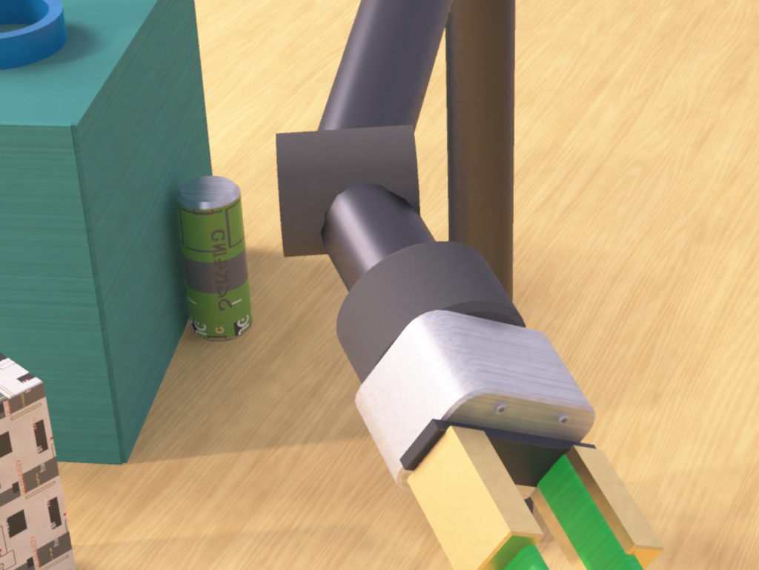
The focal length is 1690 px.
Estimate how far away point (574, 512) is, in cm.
64.4
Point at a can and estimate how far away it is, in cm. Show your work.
Location: (214, 257)
Endpoints: (206, 176), (221, 340)
Span in pixels = sqrt((221 - 206)**2 + (340 - 176)**2) = 165 px
True span ~ 14.0 cm
Distance = focal length * true span / span in pixels = 1690 * 14.0 / 165 = 143.4 cm
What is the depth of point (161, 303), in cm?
136.7
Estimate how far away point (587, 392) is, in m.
1.34
